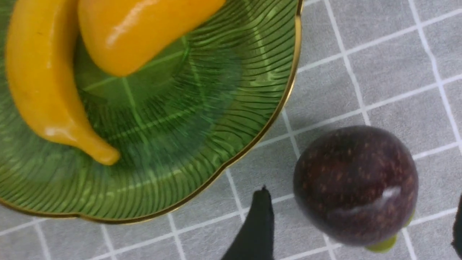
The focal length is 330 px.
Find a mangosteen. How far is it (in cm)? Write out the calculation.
Location: (355, 180)
Edge pixels: (314, 140), (402, 227)
Size in pixels = sqrt((402 - 314)^2 + (227 - 140)^2) = 124 px
Actual size: about 6.0 cm
Distance = focal length * actual size / size in pixels = 330 * 6.0 / 124 = 16.0 cm
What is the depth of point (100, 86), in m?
0.23
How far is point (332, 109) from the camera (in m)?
0.21
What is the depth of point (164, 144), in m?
0.22
